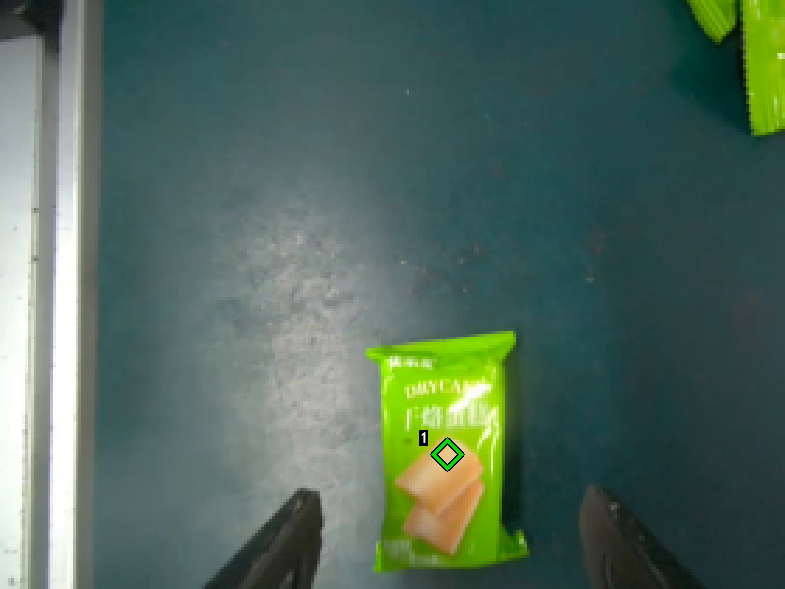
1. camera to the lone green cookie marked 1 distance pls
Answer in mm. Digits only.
118
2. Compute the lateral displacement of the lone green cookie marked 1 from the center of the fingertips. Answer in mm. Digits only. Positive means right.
+2
